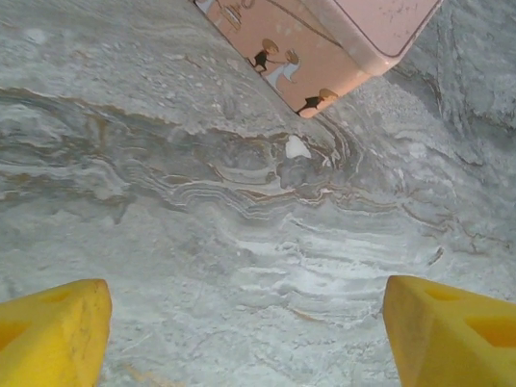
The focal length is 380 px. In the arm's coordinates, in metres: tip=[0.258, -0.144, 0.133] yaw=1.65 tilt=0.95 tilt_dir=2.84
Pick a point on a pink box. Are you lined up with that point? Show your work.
Pink box: pixel (324, 6)
Where the gripper would land if it went straight down: (137, 308)
Gap right in the picture ~ 0.068 m
Gap up in the picture ~ 0.155 m
Picture right, in the arm's axes = (cos(yaw), sin(yaw)) = (cos(1.65), sin(1.65)) = (-0.079, 0.997)
Picture up, in the arm's axes = (-sin(yaw), cos(yaw)) = (-0.997, -0.079)
Move = gap right * picture right + gap up * picture up = 0.068 * (-0.079, 0.997) + 0.155 * (-0.997, -0.079) = (-0.160, 0.056) m
Target = tip + move = (0.258, -0.144) + (-0.160, 0.056) = (0.098, -0.088) m
Distance to move = sqrt((-0.160)**2 + 0.056**2) = 0.170 m
Lined up (within 0.02 m)? 0.170 >= 0.02, so no
